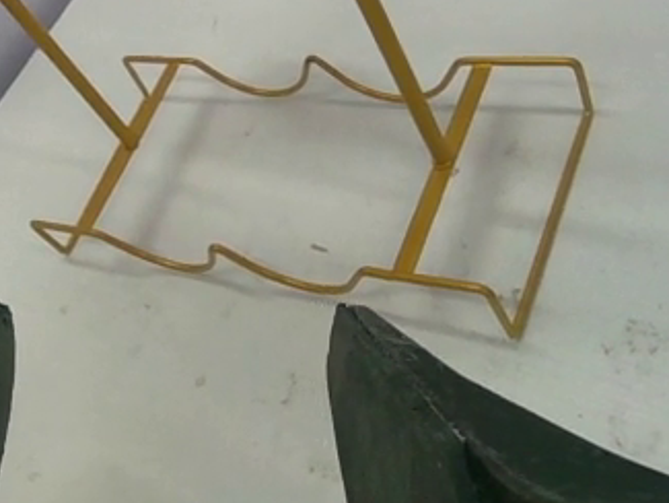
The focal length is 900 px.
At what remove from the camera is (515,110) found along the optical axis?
22.26 inches

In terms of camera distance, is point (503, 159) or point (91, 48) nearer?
point (503, 159)

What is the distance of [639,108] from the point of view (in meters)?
0.534

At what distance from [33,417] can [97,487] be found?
80mm

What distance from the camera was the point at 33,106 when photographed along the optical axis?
30.04 inches

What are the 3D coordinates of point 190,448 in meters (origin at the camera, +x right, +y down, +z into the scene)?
(-0.085, 0.115, 0.523)

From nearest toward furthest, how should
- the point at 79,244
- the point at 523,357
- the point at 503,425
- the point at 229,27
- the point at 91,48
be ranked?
the point at 503,425 < the point at 523,357 < the point at 79,244 < the point at 229,27 < the point at 91,48

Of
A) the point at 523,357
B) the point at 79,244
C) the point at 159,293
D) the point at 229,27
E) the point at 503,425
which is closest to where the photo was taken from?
the point at 503,425

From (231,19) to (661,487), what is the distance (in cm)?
67.7

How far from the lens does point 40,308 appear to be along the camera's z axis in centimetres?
63.0

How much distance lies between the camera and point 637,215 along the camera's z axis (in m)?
0.500

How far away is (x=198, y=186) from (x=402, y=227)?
6.41 inches

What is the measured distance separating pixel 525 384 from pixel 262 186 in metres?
0.227

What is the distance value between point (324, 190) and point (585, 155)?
159mm

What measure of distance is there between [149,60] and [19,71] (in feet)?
0.752

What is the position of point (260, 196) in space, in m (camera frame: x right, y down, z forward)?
(-0.052, -0.037, 0.606)

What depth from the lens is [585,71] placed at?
1.839 feet

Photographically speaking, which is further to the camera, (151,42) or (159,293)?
(151,42)

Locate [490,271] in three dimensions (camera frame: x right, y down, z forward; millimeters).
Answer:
(83, 10, 514)

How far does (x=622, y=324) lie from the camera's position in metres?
0.472

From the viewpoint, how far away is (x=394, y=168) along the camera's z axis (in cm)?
57.6

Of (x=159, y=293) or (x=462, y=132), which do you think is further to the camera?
(x=159, y=293)

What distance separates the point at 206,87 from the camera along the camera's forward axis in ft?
2.249
